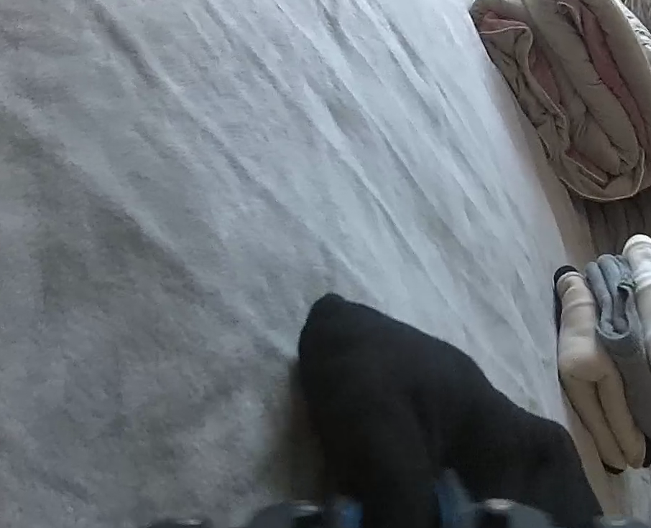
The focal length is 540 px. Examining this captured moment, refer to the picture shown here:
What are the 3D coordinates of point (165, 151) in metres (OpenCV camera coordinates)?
(-0.047, -0.034, 0.150)

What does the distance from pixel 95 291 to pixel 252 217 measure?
6.7cm

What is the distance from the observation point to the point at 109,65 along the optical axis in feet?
0.464

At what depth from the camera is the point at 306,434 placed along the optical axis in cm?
15.3

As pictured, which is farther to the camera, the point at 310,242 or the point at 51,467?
the point at 310,242

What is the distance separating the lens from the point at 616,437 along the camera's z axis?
46.8 centimetres

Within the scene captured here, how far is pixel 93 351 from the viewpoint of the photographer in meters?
0.109

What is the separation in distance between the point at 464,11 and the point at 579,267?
459 mm

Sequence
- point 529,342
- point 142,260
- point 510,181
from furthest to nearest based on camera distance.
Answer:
point 510,181
point 529,342
point 142,260

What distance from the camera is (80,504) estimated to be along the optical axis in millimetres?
91

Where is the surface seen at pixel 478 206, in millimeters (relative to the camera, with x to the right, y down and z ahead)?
(117, -46, 404)

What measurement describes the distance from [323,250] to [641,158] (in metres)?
0.979

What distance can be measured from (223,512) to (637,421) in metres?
0.491

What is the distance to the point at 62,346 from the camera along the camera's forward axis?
10.3cm

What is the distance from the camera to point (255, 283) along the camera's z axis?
16.2cm

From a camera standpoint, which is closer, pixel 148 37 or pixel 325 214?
pixel 148 37

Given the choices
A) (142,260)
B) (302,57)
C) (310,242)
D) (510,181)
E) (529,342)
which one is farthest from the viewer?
(510,181)

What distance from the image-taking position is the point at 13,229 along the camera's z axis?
0.102 metres

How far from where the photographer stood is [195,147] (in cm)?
16.1

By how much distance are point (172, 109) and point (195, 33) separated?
0.044 meters

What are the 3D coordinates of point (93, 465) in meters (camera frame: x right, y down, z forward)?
(-0.049, 0.039, 0.098)

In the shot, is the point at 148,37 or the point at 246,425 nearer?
the point at 246,425

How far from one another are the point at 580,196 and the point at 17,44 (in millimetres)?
1043
